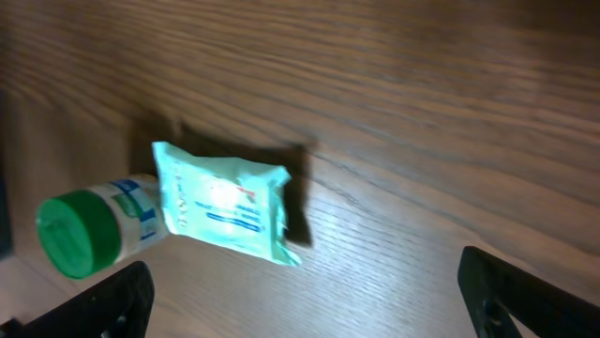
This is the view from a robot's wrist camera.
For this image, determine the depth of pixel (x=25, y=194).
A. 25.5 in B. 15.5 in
B
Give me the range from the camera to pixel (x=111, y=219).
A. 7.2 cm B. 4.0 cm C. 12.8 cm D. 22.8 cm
D
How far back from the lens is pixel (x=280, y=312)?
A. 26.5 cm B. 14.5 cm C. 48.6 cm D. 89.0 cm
A
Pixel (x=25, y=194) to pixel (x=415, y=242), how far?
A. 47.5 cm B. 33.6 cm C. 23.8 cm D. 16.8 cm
A
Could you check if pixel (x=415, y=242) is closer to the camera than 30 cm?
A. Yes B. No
A
